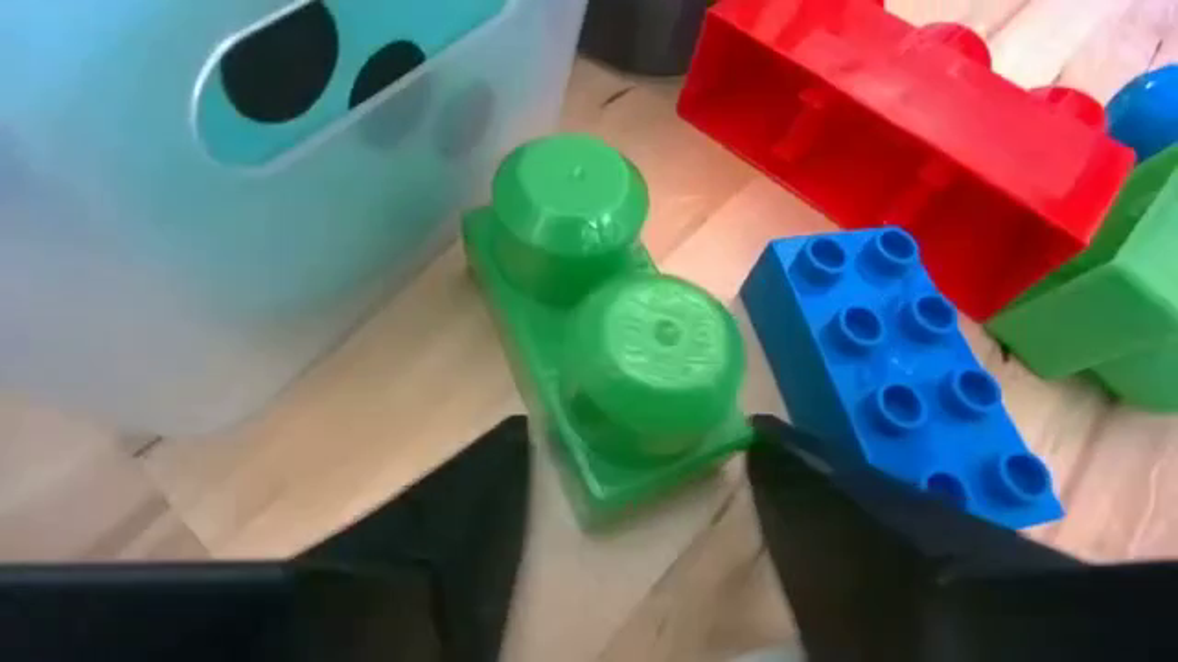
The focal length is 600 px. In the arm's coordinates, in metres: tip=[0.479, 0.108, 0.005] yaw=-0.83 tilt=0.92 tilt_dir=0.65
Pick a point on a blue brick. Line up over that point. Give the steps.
Blue brick: pixel (902, 376)
Where the gripper would land: (648, 440)
Error right in the image ≈ 0.046 m
Error up in the image ≈ 0.010 m
Image right, in the arm's axes = (cos(yaw), sin(yaw)) = (cos(-0.83), sin(-0.83)) = (0.675, -0.738)
Image up, in the arm's axes = (-sin(yaw), cos(yaw)) = (0.738, 0.675)
Move = error right × image right + error up × image up = 0.046 × (0.675, -0.738) + 0.010 × (0.738, 0.675) = (0.038, -0.027) m
Goal = tip + move = (0.479, 0.108) + (0.038, -0.027) = (0.517, 0.081) m
Distance to move = √(0.038² + (-0.027)²) = 0.047 m
Lined up to begin with (within 0.02 m)? 0.047 ≥ 0.02, so no
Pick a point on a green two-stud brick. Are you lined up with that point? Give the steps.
Green two-stud brick: pixel (608, 359)
Where the gripper would land: (648, 440)
Error right in the image ≈ -0.012 m
Error up in the image ≈ -0.001 m
Image right, in the arm's axes = (cos(yaw), sin(yaw)) = (cos(-0.83), sin(-0.83)) = (0.675, -0.738)
Image up, in the arm's axes = (-sin(yaw), cos(yaw)) = (0.738, 0.675)
Move = error right × image right + error up × image up = -0.012 × (0.675, -0.738) + (-0.001) × (0.738, 0.675) = (-0.009, 0.008) m
Goal = tip + move = (0.479, 0.108) + (-0.009, 0.008) = (0.470, 0.116) m
Distance to move = √((-0.009)² + 0.008²) = 0.012 m
Lined up (within 0.02 m)? 0.012 < 0.02, so yes
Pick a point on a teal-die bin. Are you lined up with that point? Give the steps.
Teal-die bin: pixel (278, 168)
Where the gripper would land: (648, 440)
Error right in the image ≈ -0.059 m
Error up in the image ≈ 0.020 m
Image right, in the arm's axes = (cos(yaw), sin(yaw)) = (cos(-0.83), sin(-0.83)) = (0.675, -0.738)
Image up, in the arm's axes = (-sin(yaw), cos(yaw)) = (0.738, 0.675)
Move = error right × image right + error up × image up = -0.059 × (0.675, -0.738) + 0.020 × (0.738, 0.675) = (-0.025, 0.057) m
Goal = tip + move = (0.479, 0.108) + (-0.025, 0.057) = (0.454, 0.165) m
Distance to move = √((-0.025)² + 0.057²) = 0.062 m
Lined up (within 0.02 m)? 0.062 ≥ 0.02, so no
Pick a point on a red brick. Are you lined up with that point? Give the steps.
Red brick: pixel (921, 129)
Where the gripper would land: (648, 440)
Error right in the image ≈ 0.057 m
Error up in the image ≈ 0.063 m
Image right, in the arm's axes = (cos(yaw), sin(yaw)) = (cos(-0.83), sin(-0.83)) = (0.675, -0.738)
Image up, in the arm's axes = (-sin(yaw), cos(yaw)) = (0.738, 0.675)
Move = error right × image right + error up × image up = 0.057 × (0.675, -0.738) + 0.063 × (0.738, 0.675) = (0.085, 0.000) m
Goal = tip + move = (0.479, 0.108) + (0.085, 0.000) = (0.564, 0.108) m
Distance to move = √(0.085² + 0.000²) = 0.085 m
Lined up (within 0.02 m)? 0.085 ≥ 0.02, so no
